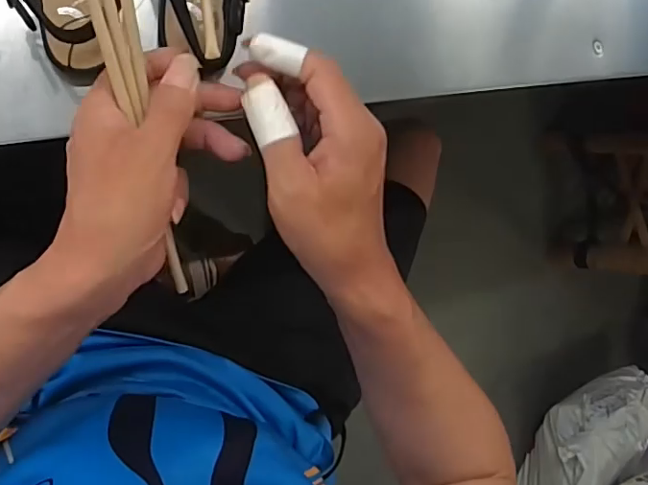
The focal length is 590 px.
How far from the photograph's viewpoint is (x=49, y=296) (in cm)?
27.6

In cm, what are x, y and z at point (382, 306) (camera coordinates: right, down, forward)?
(3.6, 3.8, 35.0)

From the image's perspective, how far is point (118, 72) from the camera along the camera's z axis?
0.30m

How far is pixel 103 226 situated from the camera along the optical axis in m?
0.28

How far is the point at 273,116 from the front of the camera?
0.33 metres

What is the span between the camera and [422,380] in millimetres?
374

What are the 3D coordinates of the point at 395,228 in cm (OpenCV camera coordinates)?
(8.6, -1.5, 70.5)

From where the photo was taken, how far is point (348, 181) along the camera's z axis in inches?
12.68

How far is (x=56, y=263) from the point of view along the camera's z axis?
0.28m

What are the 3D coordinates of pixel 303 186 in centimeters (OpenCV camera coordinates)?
(-1.2, -3.0, 32.5)

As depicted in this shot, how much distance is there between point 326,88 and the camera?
322 mm

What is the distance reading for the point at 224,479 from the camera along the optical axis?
362 mm
